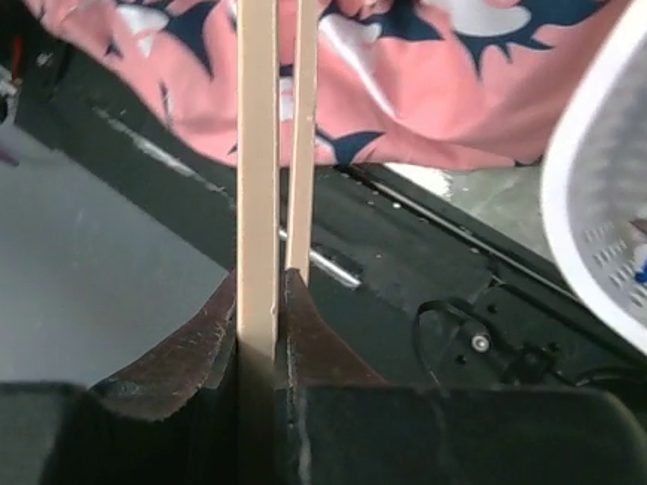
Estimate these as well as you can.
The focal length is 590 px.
Q1. What is the depth value of point (350, 206)? Write numbers in words.
A1. Forty-one centimetres.

Q2. Need depth of point (552, 5) from the camera. Write numbers in words.
A2. Twenty-seven centimetres.

Q3. How far off is point (26, 128) from whoever took this picture? Write numbers in words.
A3. Fifty-five centimetres.

Q4. closest to cam between point (481, 36) and point (592, 81)?
A4. Point (592, 81).

Q5. Of the two, point (97, 155) and point (452, 281), which is closest to the camera?
A5. Point (452, 281).

Q6. Distance between point (592, 81) and point (350, 206) please
Write numbers in words.
A6. Nineteen centimetres.

